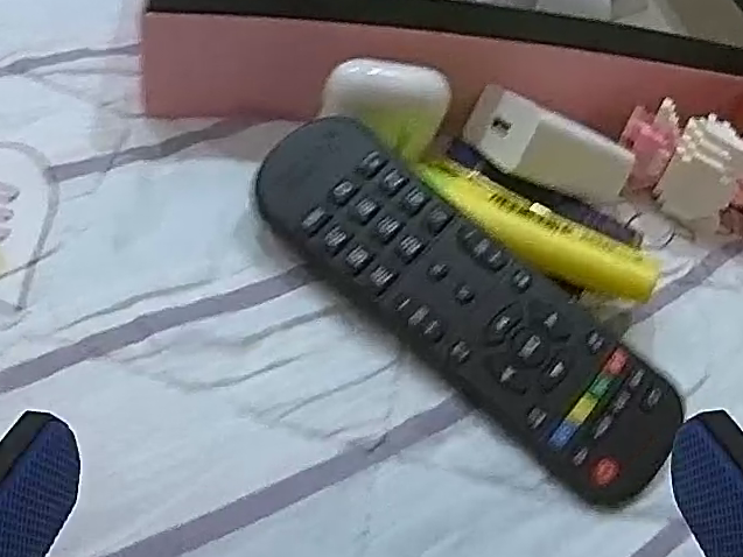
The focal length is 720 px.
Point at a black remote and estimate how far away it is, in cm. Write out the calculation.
Pixel: (486, 319)
Opposite edges: (423, 360), (511, 257)
Size in the image = sqrt((511 - 423)**2 + (360 - 257)**2) = 135 px
Actual size ~ 4.0 cm
Depth = focal length * actual size / size in the image = 720 * 4.0 / 135 = 21.3 cm
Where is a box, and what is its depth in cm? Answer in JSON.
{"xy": [233, 41], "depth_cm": 23.6}
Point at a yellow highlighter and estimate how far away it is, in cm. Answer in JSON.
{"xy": [558, 246], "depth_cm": 22.2}
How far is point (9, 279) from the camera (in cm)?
19.6
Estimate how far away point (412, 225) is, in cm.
21.5
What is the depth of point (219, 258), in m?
0.22
